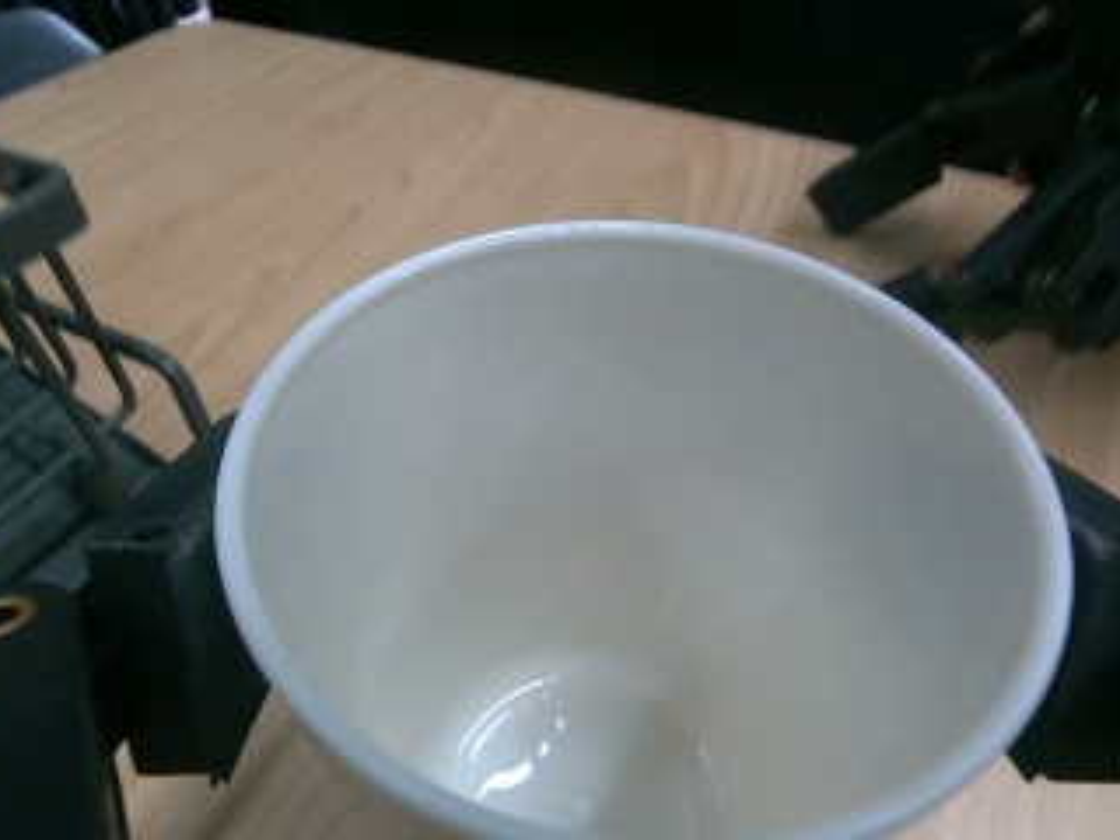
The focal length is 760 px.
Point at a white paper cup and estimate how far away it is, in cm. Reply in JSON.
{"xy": [645, 547], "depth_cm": 11.7}
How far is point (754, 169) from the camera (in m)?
0.32
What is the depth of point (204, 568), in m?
0.07
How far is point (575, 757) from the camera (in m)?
0.12
